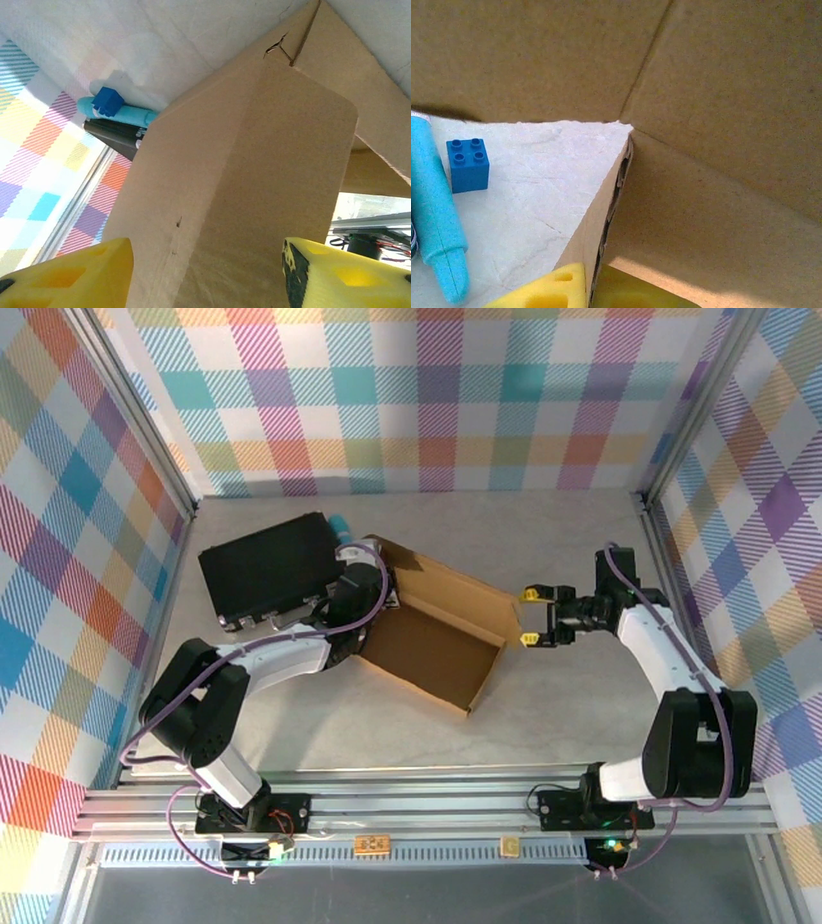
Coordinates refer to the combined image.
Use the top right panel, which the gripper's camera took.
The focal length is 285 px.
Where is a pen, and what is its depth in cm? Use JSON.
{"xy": [424, 195], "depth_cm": 21.9}
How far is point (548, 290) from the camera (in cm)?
7.2
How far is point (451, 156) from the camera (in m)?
0.239
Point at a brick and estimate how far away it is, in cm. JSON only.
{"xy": [468, 164], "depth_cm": 24.1}
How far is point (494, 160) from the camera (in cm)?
30.0
